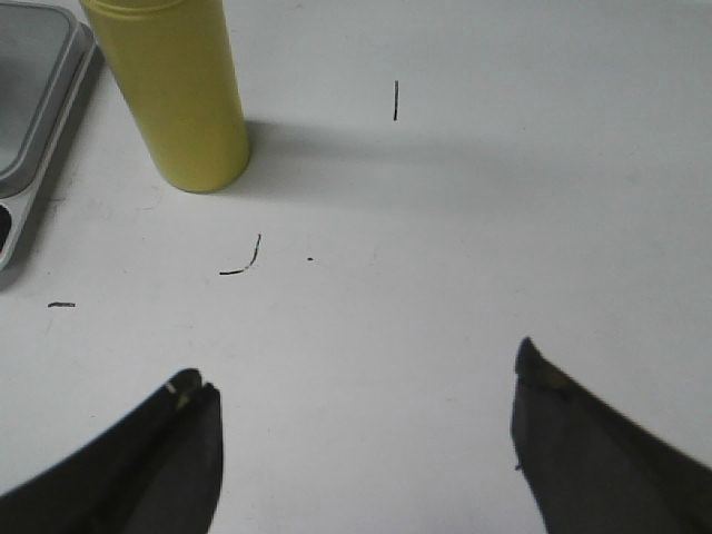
estimated 3D distance, the spot at pixel (28, 329) to the spot at pixel (195, 20)	0.20 m
closest between the spot at pixel (168, 515) and the spot at pixel (604, 155)	The spot at pixel (168, 515)
nearer to lens (the spot at pixel (195, 20) / the spot at pixel (141, 425))	The spot at pixel (141, 425)
camera range to the spot at pixel (28, 329)	0.32 m
